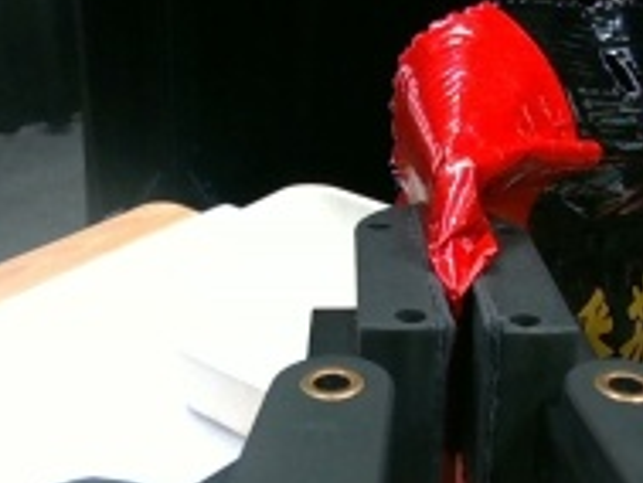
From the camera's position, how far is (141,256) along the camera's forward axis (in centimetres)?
56.7

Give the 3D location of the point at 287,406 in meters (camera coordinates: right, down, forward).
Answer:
(-0.003, 0.016, 0.073)

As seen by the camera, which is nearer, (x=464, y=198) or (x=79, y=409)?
(x=464, y=198)

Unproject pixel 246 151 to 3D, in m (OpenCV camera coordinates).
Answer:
(-0.142, -0.174, 1.487)

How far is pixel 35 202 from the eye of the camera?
2146 millimetres

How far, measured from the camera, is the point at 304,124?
4.486 feet

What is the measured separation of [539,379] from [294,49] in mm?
1288

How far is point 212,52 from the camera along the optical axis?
144.2 cm

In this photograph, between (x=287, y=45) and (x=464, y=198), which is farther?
(x=287, y=45)

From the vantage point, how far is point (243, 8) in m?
1.360

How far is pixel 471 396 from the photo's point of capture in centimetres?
8.8

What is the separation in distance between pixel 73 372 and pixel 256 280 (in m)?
0.118

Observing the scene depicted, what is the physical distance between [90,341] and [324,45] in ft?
2.969

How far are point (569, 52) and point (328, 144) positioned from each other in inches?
48.30

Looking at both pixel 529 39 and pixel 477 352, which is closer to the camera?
pixel 477 352

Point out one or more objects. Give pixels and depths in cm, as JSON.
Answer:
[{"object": "bag", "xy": [484, 110], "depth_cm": 11.0}]

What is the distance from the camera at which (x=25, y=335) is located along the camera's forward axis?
18.49 inches

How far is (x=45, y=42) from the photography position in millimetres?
2497
